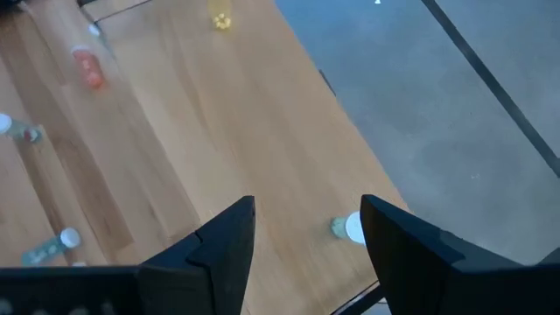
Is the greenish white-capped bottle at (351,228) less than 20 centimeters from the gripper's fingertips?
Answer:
Yes
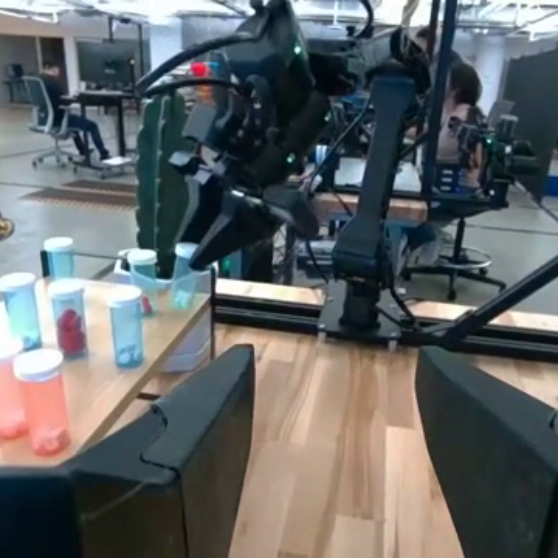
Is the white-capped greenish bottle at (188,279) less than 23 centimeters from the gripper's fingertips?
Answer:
No
